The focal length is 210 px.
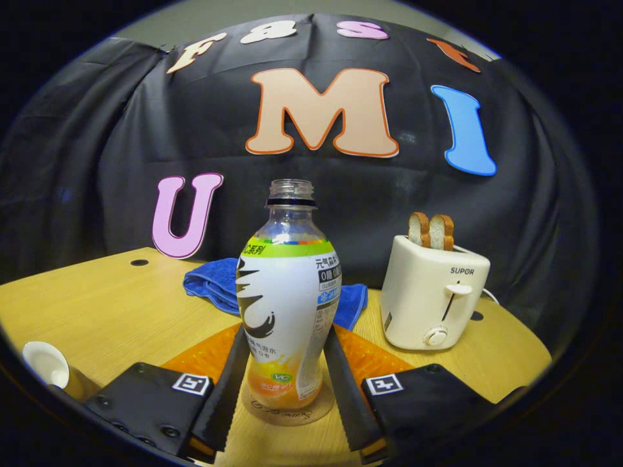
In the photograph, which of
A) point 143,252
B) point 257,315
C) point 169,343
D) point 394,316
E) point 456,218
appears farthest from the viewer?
point 143,252

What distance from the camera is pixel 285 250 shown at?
9.9 centimetres

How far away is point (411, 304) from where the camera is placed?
248mm

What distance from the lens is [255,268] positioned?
3.79 inches

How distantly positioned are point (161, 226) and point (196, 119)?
1.541ft

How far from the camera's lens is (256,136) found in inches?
21.03

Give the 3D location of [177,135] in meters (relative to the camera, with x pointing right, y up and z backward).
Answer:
(-0.495, 0.434, -0.586)

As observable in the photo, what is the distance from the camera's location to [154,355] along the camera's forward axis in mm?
167

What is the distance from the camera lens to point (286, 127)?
0.517 m

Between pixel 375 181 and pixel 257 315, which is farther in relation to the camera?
pixel 375 181

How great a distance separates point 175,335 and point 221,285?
162 millimetres

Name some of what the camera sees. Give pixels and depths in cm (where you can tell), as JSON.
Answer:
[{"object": "white toaster", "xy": [433, 298], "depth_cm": 23.2}, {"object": "round coaster", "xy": [290, 414]}, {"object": "uncapped water bottle", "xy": [290, 285]}]

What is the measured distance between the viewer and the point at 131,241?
0.649 m

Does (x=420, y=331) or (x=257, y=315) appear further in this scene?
(x=420, y=331)

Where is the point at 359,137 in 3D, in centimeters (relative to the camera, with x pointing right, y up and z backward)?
(13.1, 28.6, -48.4)

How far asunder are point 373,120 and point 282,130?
256 millimetres

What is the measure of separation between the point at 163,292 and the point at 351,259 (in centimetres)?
46.4

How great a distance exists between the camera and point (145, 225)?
65.2 cm
